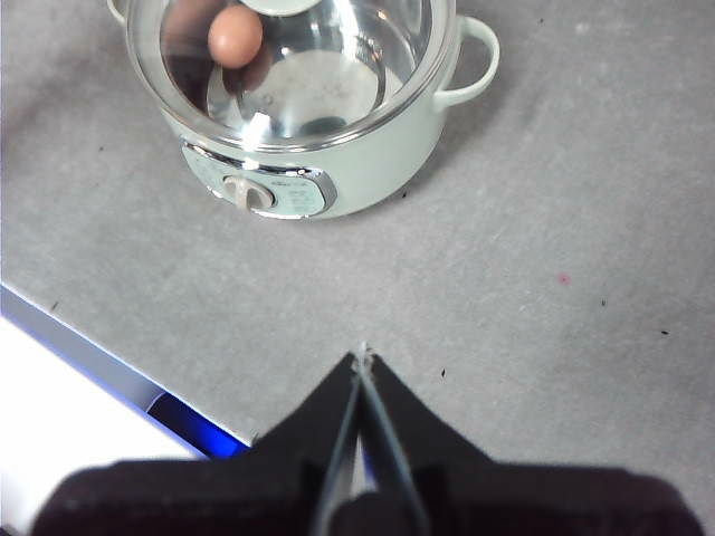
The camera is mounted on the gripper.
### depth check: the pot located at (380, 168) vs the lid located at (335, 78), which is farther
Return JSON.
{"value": "lid"}

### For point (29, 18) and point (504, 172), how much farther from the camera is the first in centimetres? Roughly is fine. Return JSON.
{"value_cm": 8}

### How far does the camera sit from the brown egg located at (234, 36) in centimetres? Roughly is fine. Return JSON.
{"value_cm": 42}

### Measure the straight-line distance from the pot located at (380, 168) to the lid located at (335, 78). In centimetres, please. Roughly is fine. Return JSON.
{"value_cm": 14}

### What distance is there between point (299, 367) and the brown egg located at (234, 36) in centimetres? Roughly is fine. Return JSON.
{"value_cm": 28}

